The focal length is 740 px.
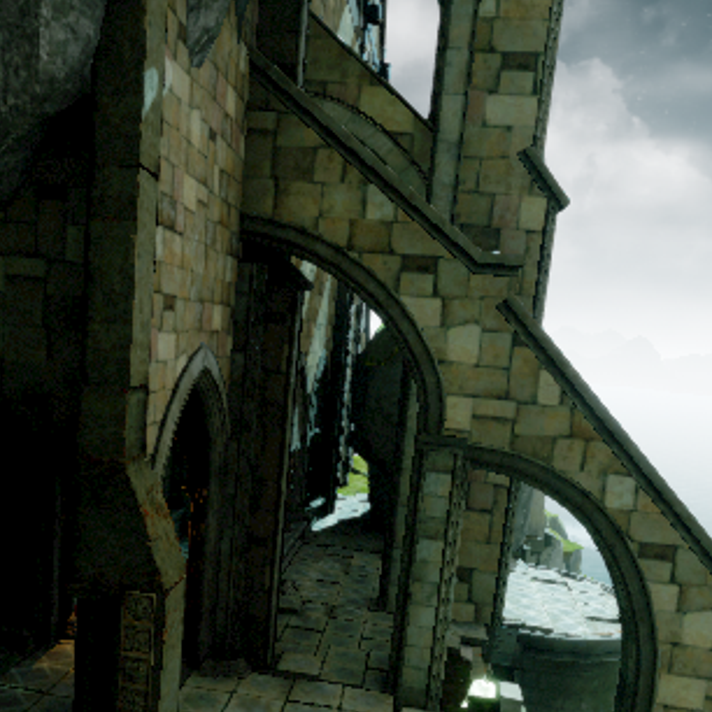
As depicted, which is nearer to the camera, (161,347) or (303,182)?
(161,347)

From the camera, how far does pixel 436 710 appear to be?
40.3 feet

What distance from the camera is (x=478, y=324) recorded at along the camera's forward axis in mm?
12077

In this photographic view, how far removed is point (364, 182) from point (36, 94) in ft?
17.9

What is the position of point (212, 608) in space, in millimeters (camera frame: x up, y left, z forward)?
(-4494, 2543, 12563)

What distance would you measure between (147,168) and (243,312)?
4114 millimetres

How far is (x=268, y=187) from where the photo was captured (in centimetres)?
1239

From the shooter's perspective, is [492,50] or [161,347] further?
[492,50]

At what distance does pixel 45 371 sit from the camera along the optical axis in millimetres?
8660

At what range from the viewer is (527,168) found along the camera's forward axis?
633 inches

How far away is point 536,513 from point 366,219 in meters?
16.7

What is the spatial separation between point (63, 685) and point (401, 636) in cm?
571

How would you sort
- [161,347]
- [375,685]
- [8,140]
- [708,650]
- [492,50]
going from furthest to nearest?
[492,50]
[375,685]
[708,650]
[161,347]
[8,140]

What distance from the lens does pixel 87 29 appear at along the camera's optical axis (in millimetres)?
8269

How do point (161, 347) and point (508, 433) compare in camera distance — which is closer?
point (161, 347)

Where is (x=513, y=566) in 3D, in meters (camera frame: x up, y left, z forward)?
(-6.27, -4.58, 21.47)

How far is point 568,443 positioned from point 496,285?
2752 mm

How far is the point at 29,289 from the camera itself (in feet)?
28.4

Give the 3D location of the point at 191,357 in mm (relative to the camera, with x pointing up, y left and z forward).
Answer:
(-68, 2301, 10350)

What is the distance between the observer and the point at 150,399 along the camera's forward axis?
8.96m

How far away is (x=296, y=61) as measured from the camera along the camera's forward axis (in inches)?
494

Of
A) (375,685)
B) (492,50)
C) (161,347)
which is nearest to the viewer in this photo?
(161,347)

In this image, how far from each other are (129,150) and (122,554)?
455 cm
